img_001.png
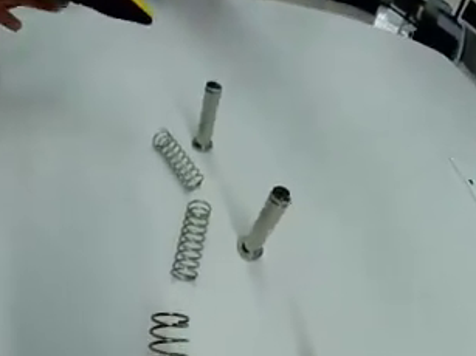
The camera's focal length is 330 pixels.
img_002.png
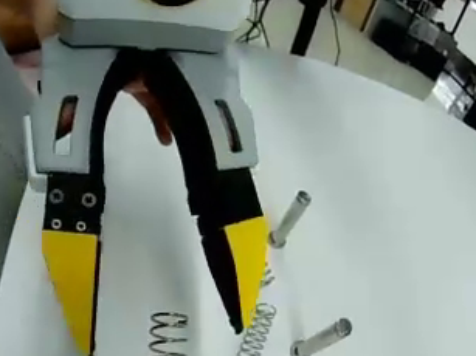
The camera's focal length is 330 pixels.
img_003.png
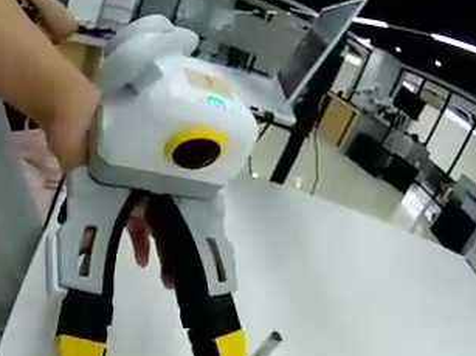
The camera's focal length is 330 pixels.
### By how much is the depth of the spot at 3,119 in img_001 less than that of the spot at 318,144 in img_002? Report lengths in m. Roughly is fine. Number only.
0.16

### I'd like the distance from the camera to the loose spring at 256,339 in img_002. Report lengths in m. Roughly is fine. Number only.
0.21

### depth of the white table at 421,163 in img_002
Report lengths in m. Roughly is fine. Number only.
0.49

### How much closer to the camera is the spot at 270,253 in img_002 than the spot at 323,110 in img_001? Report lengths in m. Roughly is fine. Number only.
0.10

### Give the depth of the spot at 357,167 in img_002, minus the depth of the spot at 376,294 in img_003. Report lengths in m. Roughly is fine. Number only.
-0.09

